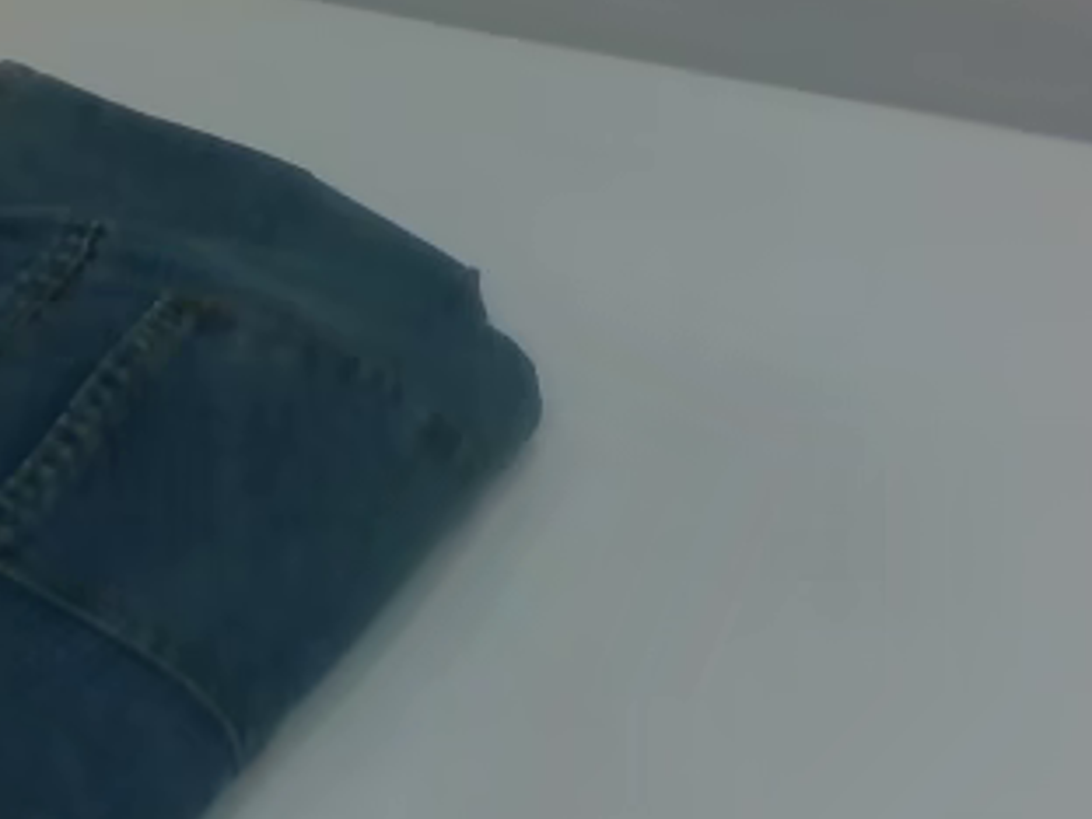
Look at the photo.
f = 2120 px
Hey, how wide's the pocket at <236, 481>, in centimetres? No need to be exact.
~10 cm.
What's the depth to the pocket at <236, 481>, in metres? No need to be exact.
~0.56 m.
